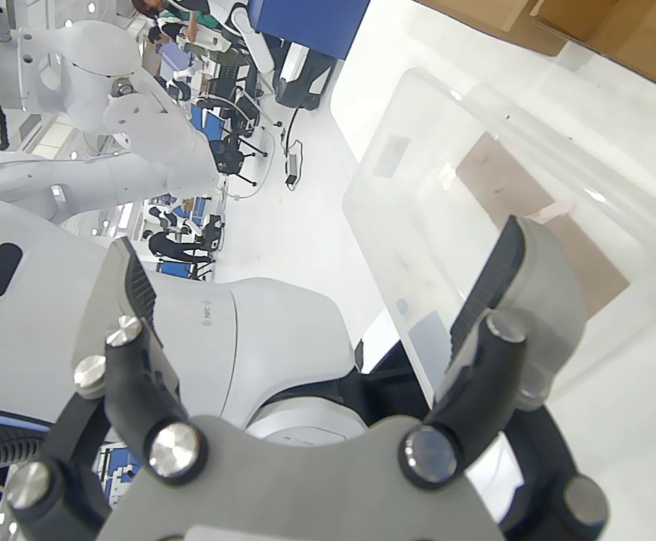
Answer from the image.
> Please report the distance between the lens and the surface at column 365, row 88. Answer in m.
I'd say 0.589 m.
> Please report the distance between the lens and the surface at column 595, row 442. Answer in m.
I'd say 0.281 m.
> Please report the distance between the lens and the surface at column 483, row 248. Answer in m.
I'd say 0.374 m.
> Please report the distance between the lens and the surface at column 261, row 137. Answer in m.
I'd say 3.417 m.
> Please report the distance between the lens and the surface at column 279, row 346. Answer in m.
I'd say 0.495 m.
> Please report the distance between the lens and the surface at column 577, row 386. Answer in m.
I'd say 0.294 m.
